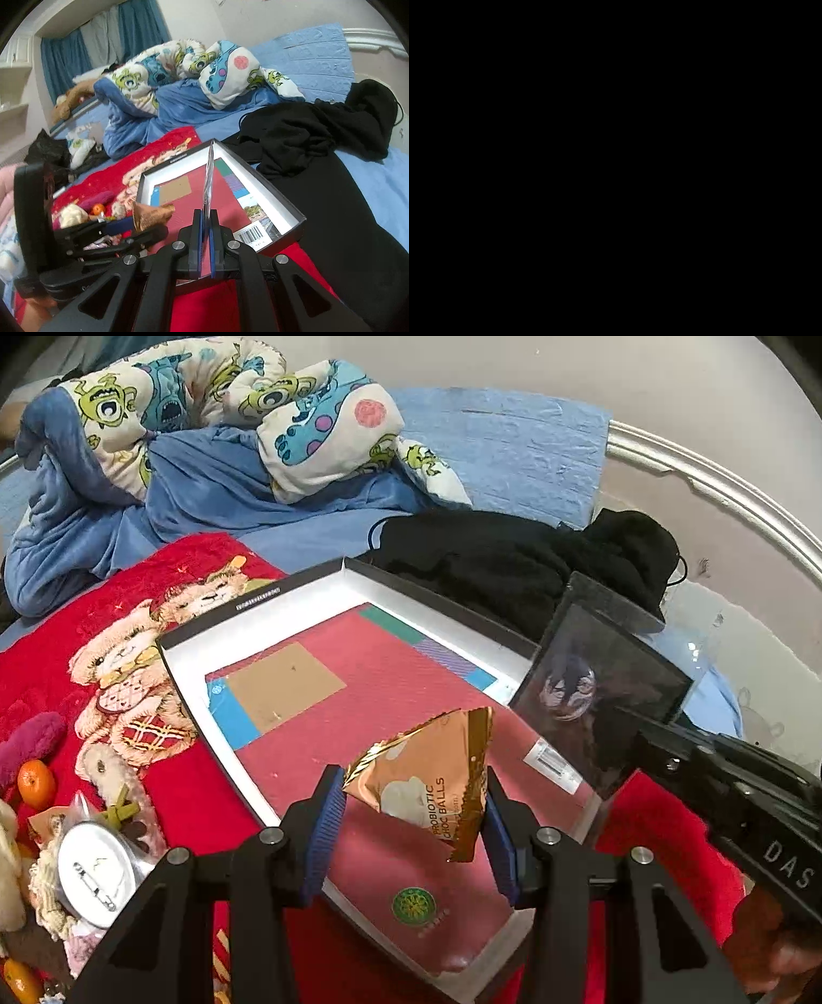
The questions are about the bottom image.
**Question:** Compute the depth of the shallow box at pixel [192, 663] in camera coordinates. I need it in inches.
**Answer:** ~8.8 in

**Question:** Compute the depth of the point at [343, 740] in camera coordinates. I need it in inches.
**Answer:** ~7.7 in

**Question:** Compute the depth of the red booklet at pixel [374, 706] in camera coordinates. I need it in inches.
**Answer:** ~8.7 in

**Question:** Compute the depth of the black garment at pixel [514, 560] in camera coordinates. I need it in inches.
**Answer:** ~12.4 in

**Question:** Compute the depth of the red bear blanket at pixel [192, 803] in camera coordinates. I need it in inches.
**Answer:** ~6.0 in

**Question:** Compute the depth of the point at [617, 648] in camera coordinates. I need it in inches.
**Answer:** ~4.6 in

